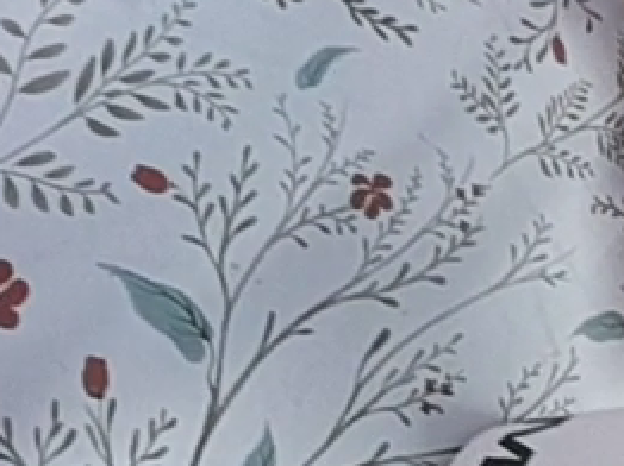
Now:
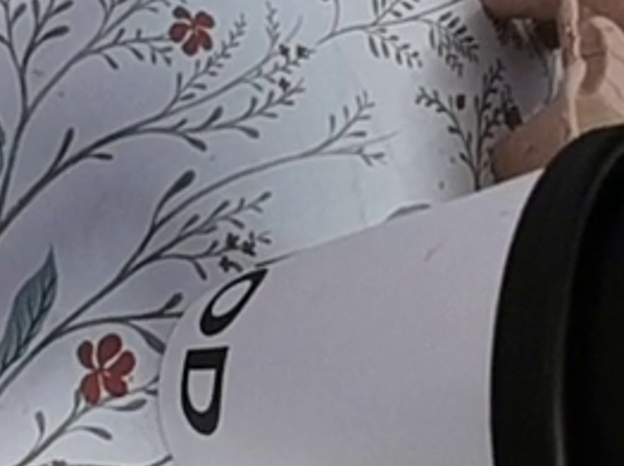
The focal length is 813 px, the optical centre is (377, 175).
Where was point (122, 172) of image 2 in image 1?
[324, 342]
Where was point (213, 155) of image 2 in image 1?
[405, 310]
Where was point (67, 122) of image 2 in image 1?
[268, 306]
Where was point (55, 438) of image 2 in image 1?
out of view
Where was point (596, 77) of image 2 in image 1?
out of view
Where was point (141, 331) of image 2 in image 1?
out of view
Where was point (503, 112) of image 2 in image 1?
out of view
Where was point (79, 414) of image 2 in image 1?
out of view
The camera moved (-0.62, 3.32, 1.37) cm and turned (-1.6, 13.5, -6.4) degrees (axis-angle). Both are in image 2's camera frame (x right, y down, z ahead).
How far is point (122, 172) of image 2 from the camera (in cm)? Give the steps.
Same point in image 1: (324, 342)
Lens distortion: too large to triangulate
Estimated depth ≈ 18.1 cm
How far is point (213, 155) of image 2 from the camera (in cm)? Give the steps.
Same point in image 1: (405, 310)
Lens distortion: small
Without the rotation = (405, 310) rotated by (1.6, -13.5, 6.4) degrees = (197, 281)
Parallax in y = 281 - 155 = 126 px
Pixels from centre = 281 - 175 = 106 px
Depth = (focal length · move down - pixels from centre · move ahead) / parallax = (813 · 3.32 - 106 · 1.37) / 126 = (2699.16 - 145.22) / 126 = 2553.94 / 126 = 20.3 cm
